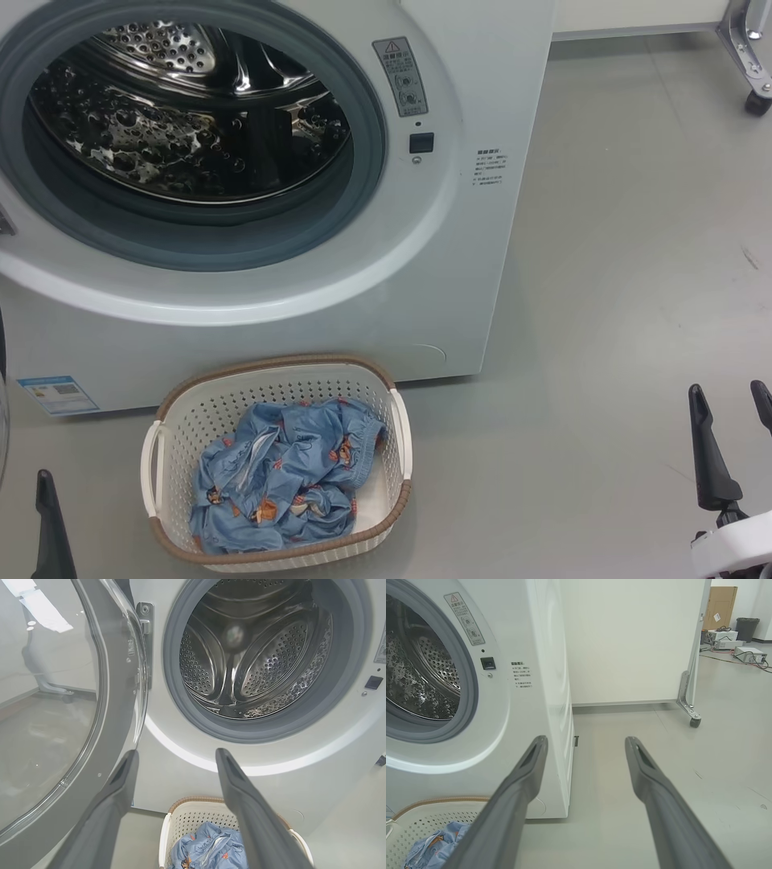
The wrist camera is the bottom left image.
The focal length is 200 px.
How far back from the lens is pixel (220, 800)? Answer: 43.5 cm.
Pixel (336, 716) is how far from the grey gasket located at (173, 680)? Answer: 27.9 cm.
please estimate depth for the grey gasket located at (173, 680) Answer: 32.4 cm.
